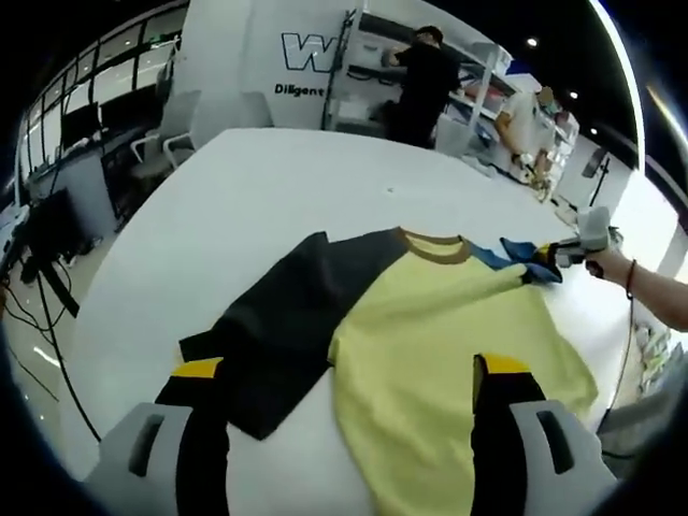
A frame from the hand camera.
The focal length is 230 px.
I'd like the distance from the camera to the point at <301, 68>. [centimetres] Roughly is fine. 173
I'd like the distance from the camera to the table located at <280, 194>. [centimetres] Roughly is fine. 37
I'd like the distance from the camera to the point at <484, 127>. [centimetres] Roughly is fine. 252
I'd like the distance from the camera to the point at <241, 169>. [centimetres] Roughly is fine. 43
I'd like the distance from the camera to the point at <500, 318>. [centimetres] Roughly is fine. 23
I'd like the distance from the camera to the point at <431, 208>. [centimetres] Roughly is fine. 44
